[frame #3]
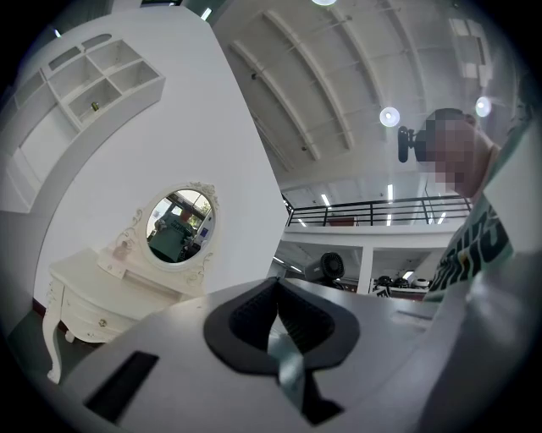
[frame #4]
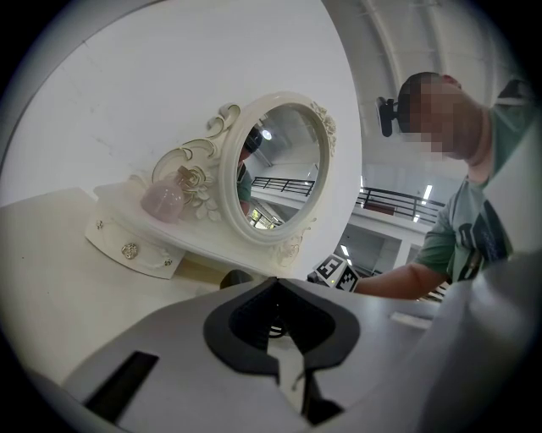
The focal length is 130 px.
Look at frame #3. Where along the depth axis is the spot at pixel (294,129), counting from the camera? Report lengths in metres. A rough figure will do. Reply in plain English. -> That's 4.5 m.
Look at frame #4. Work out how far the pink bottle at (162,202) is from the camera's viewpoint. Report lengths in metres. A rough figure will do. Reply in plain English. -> Roughly 0.2 m.
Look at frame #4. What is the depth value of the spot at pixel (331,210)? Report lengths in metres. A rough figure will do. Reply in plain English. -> The spot at pixel (331,210) sits about 0.8 m away.
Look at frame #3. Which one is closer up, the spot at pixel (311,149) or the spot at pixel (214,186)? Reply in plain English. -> Going with the spot at pixel (214,186).
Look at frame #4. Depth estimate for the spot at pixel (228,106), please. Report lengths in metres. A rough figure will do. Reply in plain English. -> Around 0.3 m.
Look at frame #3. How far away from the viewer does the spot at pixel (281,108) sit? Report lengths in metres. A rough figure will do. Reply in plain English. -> The depth is 4.0 m.
